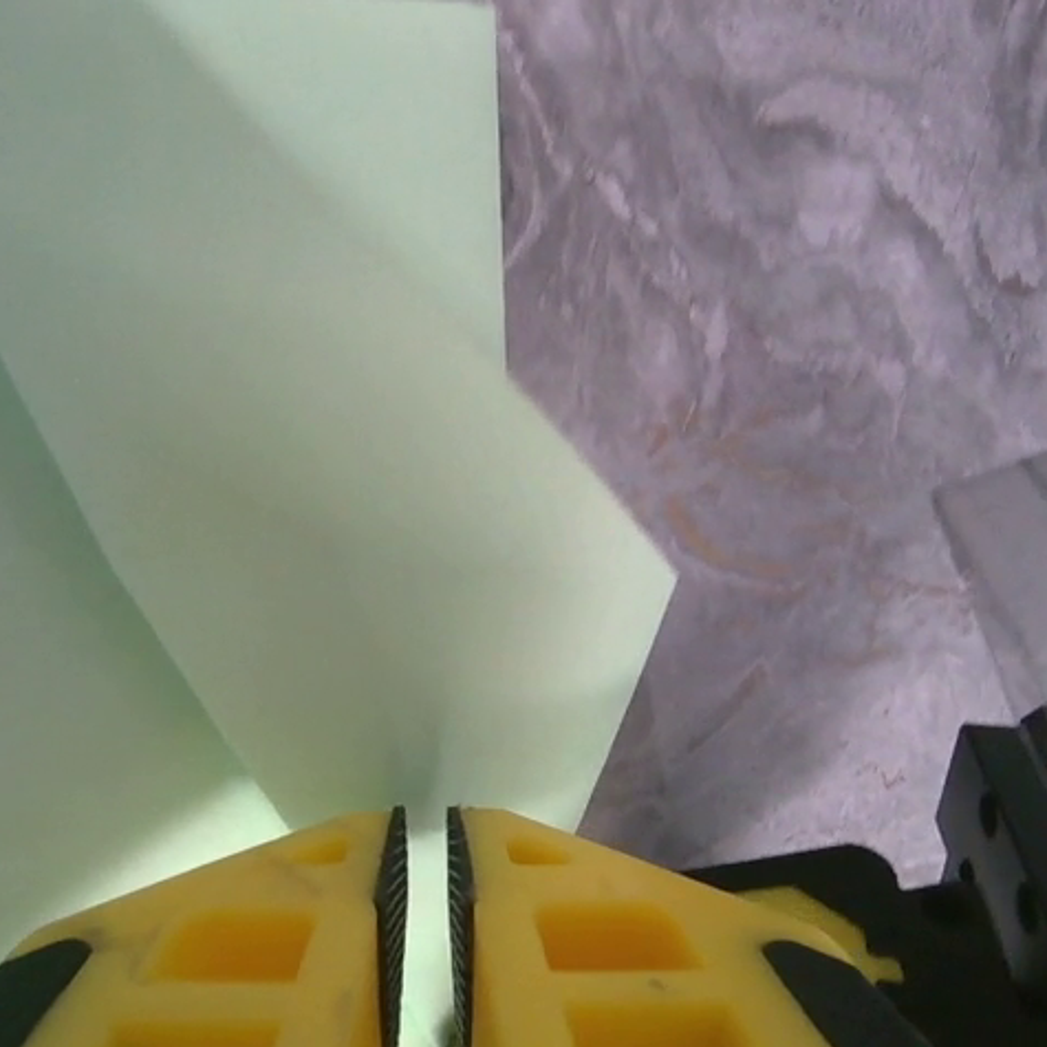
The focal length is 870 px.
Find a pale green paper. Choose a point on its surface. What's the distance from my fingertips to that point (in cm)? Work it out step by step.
Where the fingertips would meet: at (426, 855), depth ≈ 9.3 cm
Pale green paper: at (391, 583), depth ≈ 11.1 cm
Ahead = object depth − fingertip depth = 11.1 − 9.3 = 1.8 cm
Right of the fingertips ≈ -0.4 cm
Down from the fingertips ≈ -2.8 cm
Straight-line distance = √(ahead² + right² + down²) = √(1.8² + (-0.4)² + (-2.8)²) = 3.4 cm
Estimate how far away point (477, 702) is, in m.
0.124
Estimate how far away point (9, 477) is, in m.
0.080
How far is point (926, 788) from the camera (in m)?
0.237
